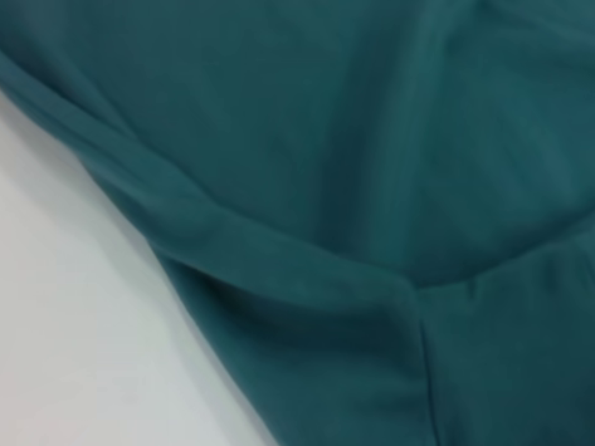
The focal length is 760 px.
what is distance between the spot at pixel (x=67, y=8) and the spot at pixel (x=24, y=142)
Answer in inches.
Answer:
~2.9 inches.
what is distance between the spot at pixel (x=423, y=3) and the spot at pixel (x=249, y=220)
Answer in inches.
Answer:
~6.3 inches.
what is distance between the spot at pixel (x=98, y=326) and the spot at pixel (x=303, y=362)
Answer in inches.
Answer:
~2.6 inches.
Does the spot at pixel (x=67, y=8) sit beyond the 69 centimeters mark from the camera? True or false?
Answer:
False.
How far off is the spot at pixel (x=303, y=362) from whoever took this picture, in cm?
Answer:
~23.5 centimeters.
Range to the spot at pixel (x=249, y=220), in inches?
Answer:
~10.3 inches.
